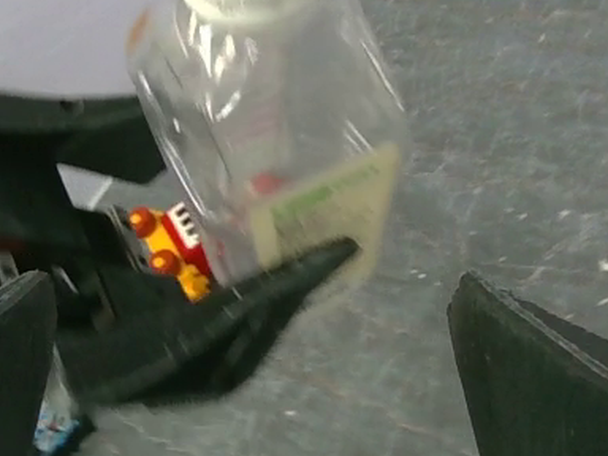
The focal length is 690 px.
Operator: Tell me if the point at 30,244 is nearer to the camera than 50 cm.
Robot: yes
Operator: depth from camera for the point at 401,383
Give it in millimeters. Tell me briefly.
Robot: The estimated depth of the point at 401,383 from the camera is 448 mm.
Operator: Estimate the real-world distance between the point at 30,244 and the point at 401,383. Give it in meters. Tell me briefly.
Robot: The distance from the point at 30,244 to the point at 401,383 is 0.280 m.
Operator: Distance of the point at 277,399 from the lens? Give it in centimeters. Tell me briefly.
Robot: The z-distance from the camera to the point at 277,399 is 49.2 cm.
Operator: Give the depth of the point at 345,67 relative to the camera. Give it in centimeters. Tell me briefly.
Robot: In camera coordinates, the point at 345,67 has a depth of 18.9 cm.
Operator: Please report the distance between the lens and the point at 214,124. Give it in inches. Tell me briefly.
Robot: The point at 214,124 sits 7.4 in from the camera.
